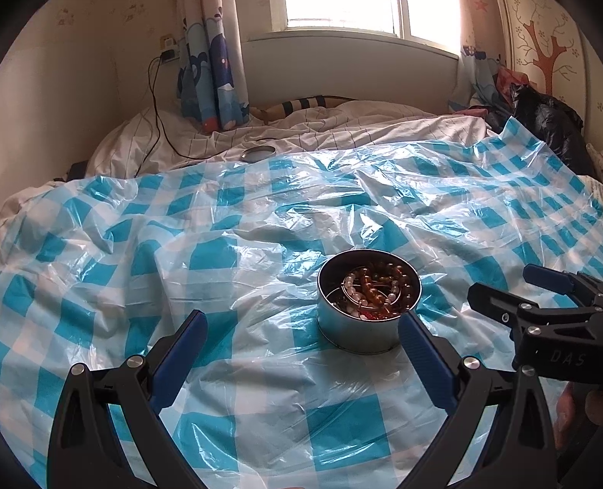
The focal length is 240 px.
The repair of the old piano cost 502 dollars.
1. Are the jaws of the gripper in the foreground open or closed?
They are open.
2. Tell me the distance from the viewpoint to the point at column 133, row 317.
From the lens, the point at column 133, row 317 is about 0.221 meters away.
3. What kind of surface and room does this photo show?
It shows a shiny plastic sheet spread over what looks like a bed, in a room with a window.
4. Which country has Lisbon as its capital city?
Lisbon is the capital of Portugal.
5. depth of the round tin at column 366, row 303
Along the camera's viewing axis, the round tin at column 366, row 303 is 0.205 meters out.
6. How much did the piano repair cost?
The piano repair cost 502 dollars.
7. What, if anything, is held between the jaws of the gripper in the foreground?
The gripper in the foreground isn't holding anything.
